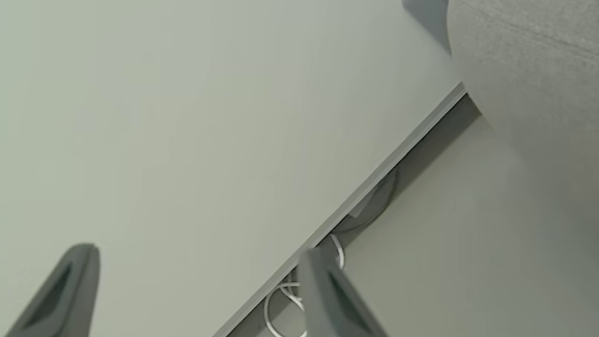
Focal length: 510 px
Which is more close to camera, the point at x=386, y=113 or the point at x=145, y=58?
=> The point at x=145, y=58
Quick one: the point at x=574, y=34 nearer the lens than the point at x=162, y=148?
=> Yes
Estimate the camera's range to the point at x=164, y=251. Round it.
=> 79 cm
How far is the point at x=386, y=113 from the point at x=145, y=58? Round it.
=> 36 cm
Any idea how far the point at x=162, y=148 is from the point at x=574, y=34? Round it.
=> 54 cm
Depth reading at the point at x=283, y=94? Round it.
=> 74 cm
